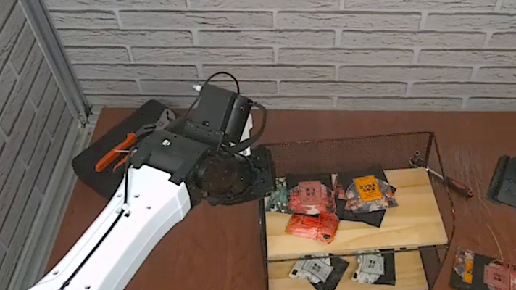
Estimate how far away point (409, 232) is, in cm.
83.5
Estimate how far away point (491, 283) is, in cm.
94.8
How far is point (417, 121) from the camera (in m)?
1.227
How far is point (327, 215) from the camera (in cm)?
85.0
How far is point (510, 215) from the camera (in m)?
1.047
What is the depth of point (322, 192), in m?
0.870
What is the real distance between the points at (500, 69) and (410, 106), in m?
0.216
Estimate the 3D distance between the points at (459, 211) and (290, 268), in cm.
36.2
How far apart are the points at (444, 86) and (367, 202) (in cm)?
49.3
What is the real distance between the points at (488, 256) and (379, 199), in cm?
28.6
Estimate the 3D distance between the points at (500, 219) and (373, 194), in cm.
34.1
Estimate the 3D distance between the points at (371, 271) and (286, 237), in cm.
21.1
